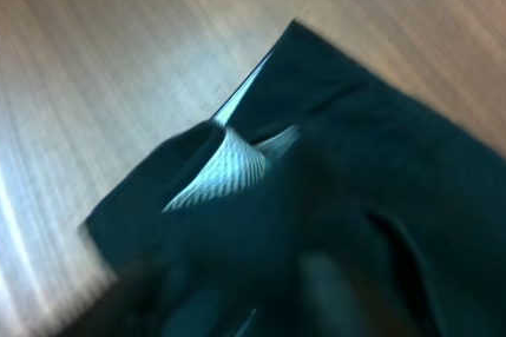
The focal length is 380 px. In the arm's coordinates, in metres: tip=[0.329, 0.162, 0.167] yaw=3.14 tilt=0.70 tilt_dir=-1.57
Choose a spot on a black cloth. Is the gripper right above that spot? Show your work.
Black cloth: at (464, 253)
Where the gripper would land: (236, 236)
Gap right in the picture: about 0.158 m
Gap up in the picture: about -0.012 m
Picture right, in the arm's axes = (cos(yaw), sin(yaw)) = (cos(3.14), sin(3.14)) = (-1.000, 0.002)
Picture up, in the arm's axes = (-sin(yaw), cos(yaw)) = (-0.002, -1.000)
Move = gap right * picture right + gap up * picture up = 0.158 * (-1.000, 0.002) + (-0.012) * (-0.002, -1.000) = (-0.158, 0.012) m
Target = tip + move = (0.329, 0.162) + (-0.158, 0.012) = (0.171, 0.174) m
Distance to move = sqrt((-0.158)^2 + 0.012^2) = 0.158 m
Lined up (within 0.02 m)? 0.158 >= 0.02, so no
